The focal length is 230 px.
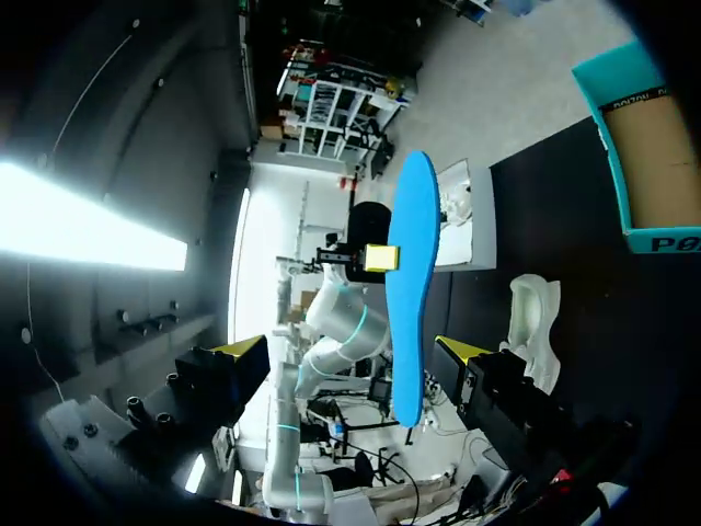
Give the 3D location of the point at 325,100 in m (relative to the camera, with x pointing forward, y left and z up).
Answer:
(3.013, 0.424, 2.483)

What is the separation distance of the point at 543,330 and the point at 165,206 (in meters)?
4.121

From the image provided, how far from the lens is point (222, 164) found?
14.555 ft

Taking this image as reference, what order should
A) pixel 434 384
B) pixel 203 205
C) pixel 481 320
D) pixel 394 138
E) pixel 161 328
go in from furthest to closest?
pixel 203 205, pixel 394 138, pixel 161 328, pixel 434 384, pixel 481 320

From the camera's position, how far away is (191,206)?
350.2cm

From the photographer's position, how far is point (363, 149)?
469.8 centimetres

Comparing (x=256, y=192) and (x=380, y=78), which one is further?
(x=256, y=192)

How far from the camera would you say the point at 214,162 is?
403.4 centimetres

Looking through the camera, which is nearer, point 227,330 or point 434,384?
point 434,384

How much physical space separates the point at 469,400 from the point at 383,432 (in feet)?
10.794

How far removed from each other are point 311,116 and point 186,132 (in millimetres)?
2213

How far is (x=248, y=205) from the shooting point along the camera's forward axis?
4.672 m

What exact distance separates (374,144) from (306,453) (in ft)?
21.412

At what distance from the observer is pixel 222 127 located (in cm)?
363.6

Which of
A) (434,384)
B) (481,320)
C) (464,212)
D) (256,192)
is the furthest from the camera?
(256,192)

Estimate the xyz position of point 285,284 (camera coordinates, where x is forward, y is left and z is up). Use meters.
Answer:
(1.676, 0.504, -0.191)

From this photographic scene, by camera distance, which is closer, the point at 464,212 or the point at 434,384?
the point at 464,212

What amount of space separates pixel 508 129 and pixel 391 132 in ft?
8.791

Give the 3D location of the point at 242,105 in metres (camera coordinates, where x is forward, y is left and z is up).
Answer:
(3.307, 2.075, 2.878)

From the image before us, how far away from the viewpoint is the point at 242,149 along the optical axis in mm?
4595

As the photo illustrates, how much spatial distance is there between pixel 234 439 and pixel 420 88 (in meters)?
7.857

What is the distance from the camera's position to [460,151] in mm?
1813

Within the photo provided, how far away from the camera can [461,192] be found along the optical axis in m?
0.609
